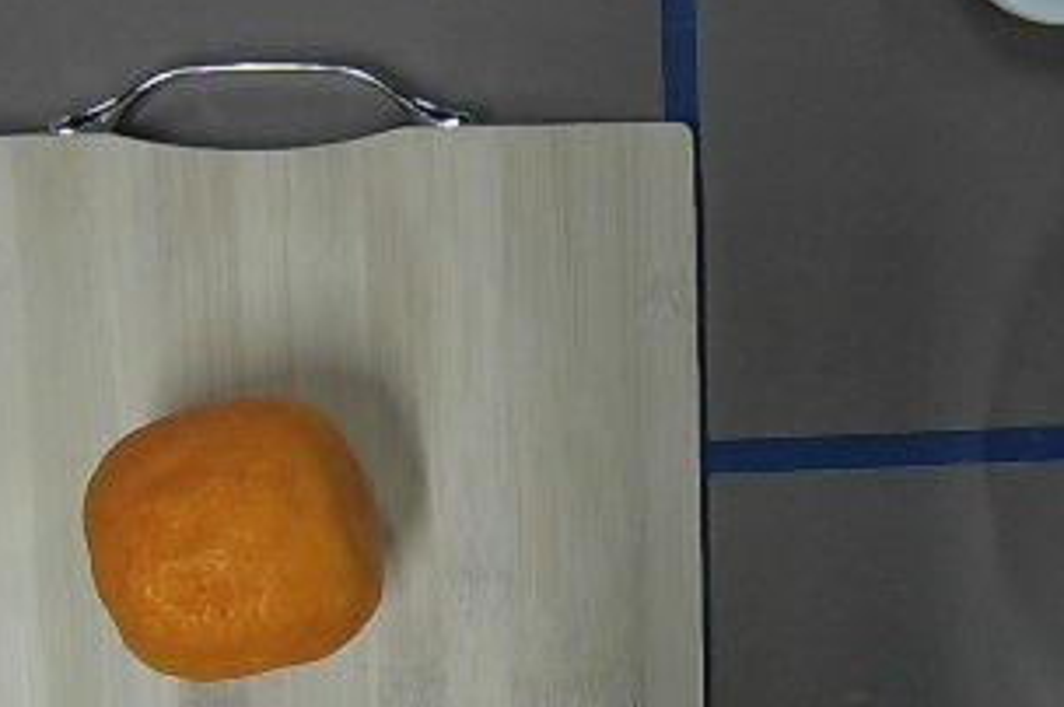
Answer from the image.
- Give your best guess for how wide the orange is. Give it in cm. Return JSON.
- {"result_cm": 7.2}
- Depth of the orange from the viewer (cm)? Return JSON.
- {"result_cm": 40.2}
